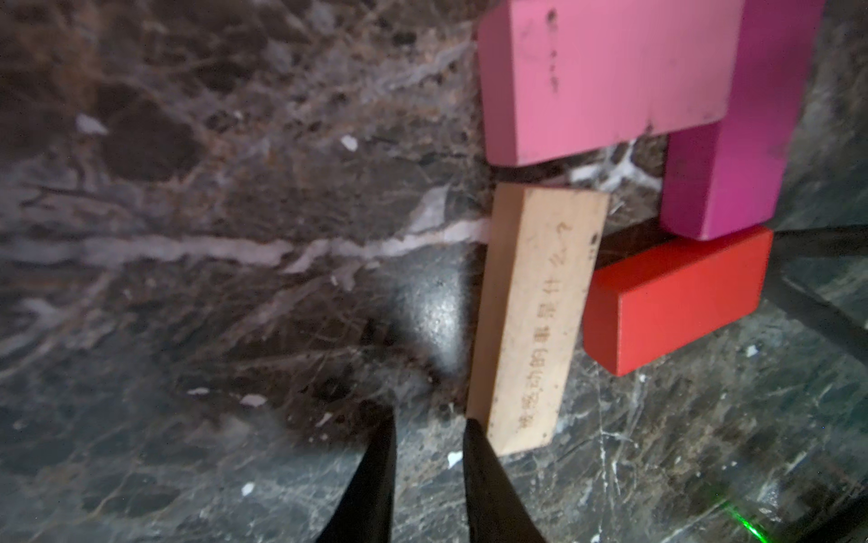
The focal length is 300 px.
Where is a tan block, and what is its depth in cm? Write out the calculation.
Position in the image: (530, 320)
Edge pixels: (515, 452), (553, 187)
Apparent size = √((553 - 515)² + (452 - 187)²) = 268 px
Real size ≈ 7.4 cm
Depth = focal length · real size / apparent size = 300 · 7.4 / 268 = 8.3 cm
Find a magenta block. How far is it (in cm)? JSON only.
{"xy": [732, 142], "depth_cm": 8.1}
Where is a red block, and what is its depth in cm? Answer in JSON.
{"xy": [676, 300], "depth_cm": 9.3}
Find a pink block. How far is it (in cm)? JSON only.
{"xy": [602, 79], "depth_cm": 6.5}
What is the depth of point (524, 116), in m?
0.062
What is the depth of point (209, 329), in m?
0.072
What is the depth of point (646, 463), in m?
0.147
